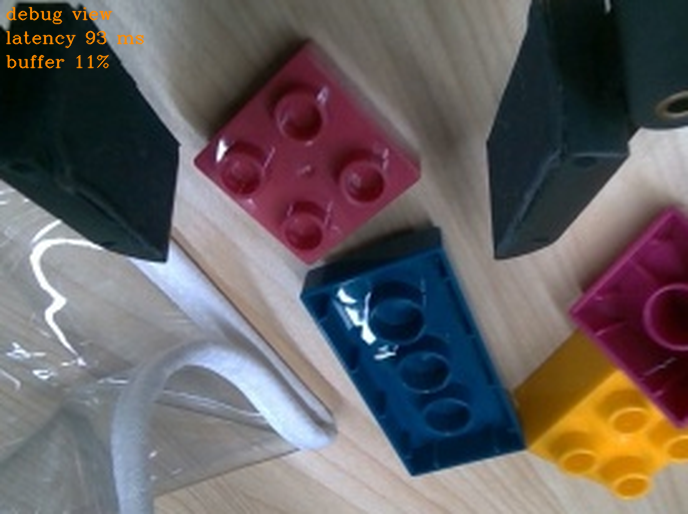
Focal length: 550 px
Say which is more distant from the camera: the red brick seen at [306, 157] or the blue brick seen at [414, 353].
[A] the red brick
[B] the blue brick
[B] the blue brick
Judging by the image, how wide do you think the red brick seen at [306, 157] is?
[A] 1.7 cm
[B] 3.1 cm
[B] 3.1 cm
